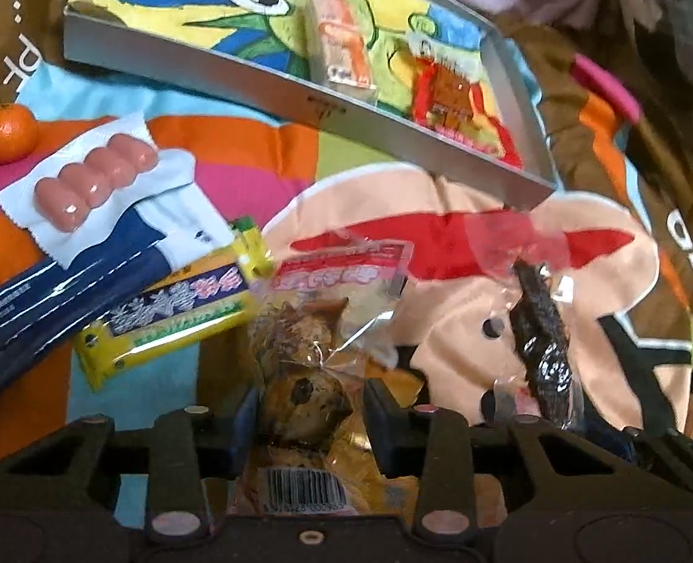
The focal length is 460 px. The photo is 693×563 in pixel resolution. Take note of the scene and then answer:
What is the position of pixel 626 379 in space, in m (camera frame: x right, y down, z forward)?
(0.192, 0.066, 0.267)

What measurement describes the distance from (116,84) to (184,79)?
0.167 ft

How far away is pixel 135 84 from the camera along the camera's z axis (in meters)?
0.249

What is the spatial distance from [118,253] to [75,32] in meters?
0.145

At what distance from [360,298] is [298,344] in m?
0.029

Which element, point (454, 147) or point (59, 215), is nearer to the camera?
point (59, 215)

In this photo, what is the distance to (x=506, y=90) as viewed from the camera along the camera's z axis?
39.4 cm

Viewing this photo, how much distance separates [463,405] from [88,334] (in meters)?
0.201

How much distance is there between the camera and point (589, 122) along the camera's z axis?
412mm

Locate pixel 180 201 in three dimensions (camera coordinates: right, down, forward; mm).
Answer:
(-79, -38, 208)

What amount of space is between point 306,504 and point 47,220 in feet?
0.524

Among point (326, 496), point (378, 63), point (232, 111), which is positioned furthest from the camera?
point (378, 63)

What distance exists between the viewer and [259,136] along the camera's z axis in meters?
0.259

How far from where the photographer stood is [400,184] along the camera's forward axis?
28.9 centimetres

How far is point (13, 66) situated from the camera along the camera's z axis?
19.5 cm

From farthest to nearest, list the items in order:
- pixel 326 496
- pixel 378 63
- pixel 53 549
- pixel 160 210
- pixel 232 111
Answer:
pixel 378 63 → pixel 232 111 → pixel 160 210 → pixel 326 496 → pixel 53 549

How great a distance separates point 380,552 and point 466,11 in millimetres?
505

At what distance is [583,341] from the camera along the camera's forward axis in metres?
0.286

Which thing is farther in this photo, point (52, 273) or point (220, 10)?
point (220, 10)

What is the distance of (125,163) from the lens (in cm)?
19.3

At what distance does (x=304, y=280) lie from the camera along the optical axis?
0.562ft

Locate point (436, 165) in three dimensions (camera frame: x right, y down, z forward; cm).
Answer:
(6.0, -7.7, 29.7)

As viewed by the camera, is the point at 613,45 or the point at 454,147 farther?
the point at 613,45
